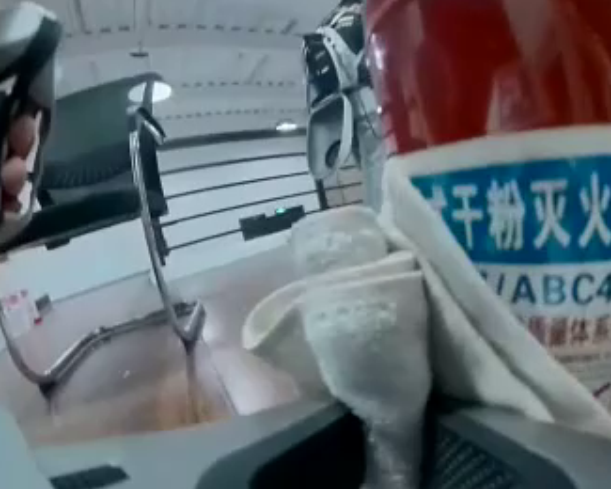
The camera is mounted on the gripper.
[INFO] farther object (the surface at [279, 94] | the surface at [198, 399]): The surface at [279, 94]
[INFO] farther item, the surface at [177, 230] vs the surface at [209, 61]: The surface at [209, 61]
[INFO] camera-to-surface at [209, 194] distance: 2.3 metres
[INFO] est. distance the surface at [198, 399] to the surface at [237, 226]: 1.9 metres
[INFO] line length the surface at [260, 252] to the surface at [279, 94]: 5.2 metres
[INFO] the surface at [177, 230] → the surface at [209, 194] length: 0.4 metres
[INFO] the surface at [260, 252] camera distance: 2.4 metres
